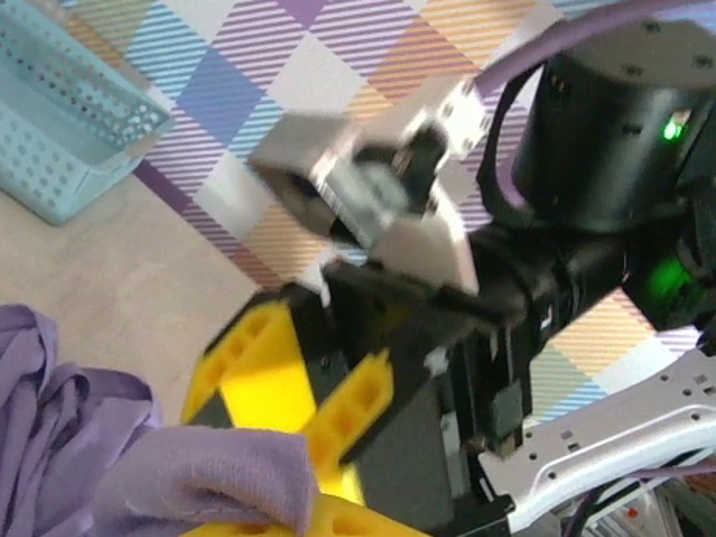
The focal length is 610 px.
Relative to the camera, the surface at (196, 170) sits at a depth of 791 mm.
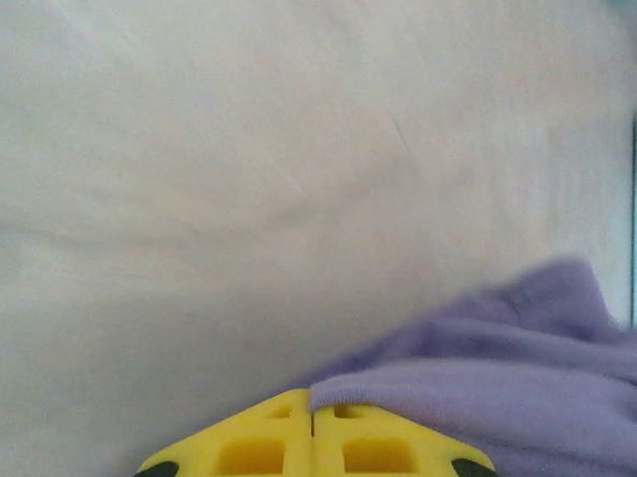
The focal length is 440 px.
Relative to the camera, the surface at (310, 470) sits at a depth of 62 mm.
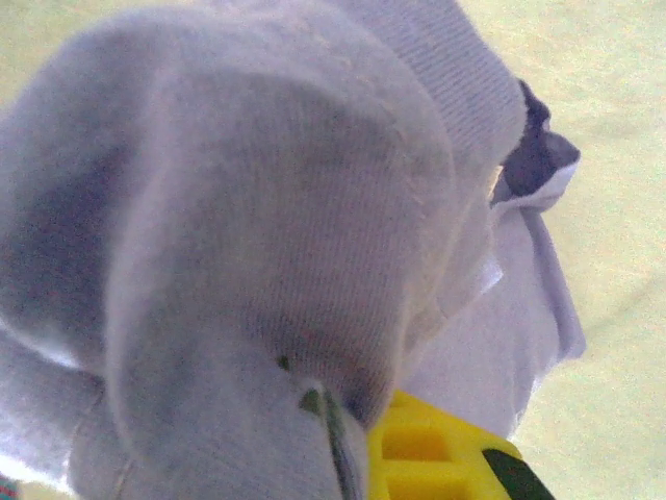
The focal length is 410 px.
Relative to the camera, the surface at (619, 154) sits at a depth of 239 mm.
